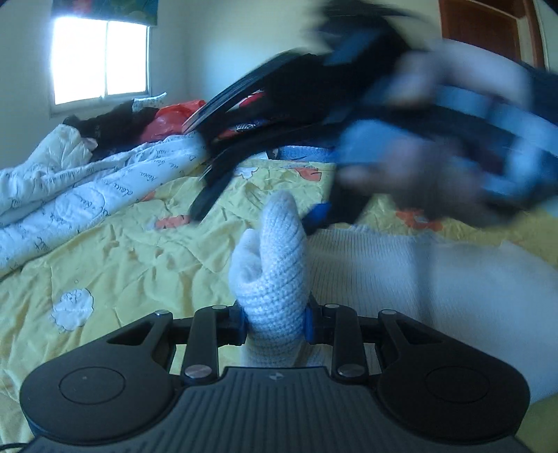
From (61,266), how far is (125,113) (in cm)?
89.2

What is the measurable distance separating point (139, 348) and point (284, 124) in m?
0.103

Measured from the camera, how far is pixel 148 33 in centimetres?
176.4

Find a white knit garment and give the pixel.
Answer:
(400, 275)

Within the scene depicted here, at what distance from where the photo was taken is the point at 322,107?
10.3cm

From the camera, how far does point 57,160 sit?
1.670 feet

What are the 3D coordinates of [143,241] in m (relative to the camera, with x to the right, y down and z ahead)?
(-0.191, 0.009, 0.347)

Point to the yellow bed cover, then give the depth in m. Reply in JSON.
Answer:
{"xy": [132, 258], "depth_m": 0.308}

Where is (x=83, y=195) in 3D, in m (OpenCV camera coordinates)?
(-0.377, -0.078, 0.409)

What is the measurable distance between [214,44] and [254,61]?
1.755 ft

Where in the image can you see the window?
[101,59]

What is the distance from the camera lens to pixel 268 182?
55.9 centimetres

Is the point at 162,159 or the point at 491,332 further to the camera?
the point at 162,159

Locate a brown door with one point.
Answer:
(484, 24)

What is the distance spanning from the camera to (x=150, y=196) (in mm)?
484

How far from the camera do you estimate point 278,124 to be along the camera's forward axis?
10.8 centimetres

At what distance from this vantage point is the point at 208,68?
2336 millimetres

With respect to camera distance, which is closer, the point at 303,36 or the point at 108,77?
the point at 108,77

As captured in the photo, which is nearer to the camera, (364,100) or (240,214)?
(364,100)

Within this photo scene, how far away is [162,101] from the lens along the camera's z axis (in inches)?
77.63

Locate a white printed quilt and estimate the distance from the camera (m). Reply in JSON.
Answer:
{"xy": [80, 188], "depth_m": 0.416}

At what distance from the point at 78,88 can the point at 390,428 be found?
238.3cm
